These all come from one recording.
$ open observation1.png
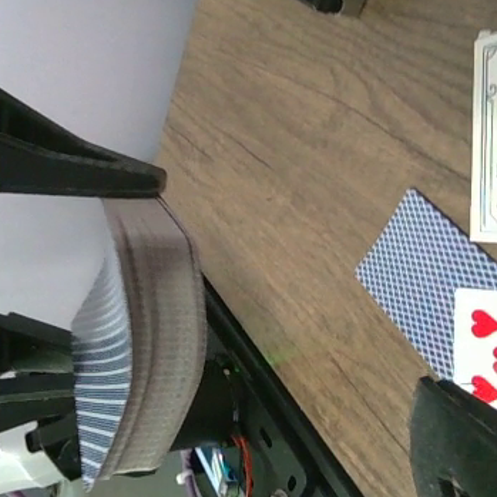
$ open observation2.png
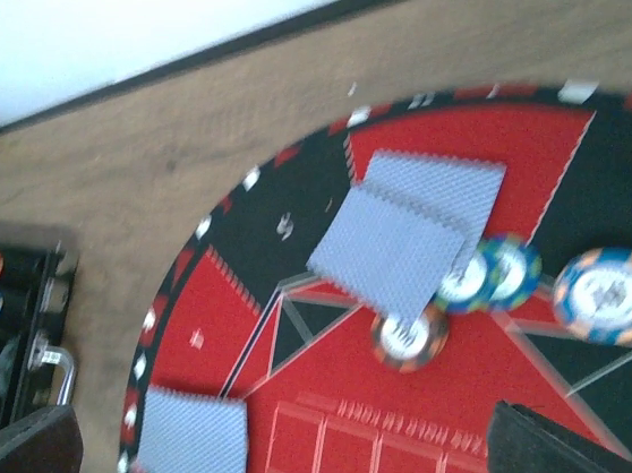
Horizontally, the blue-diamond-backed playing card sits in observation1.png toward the right.
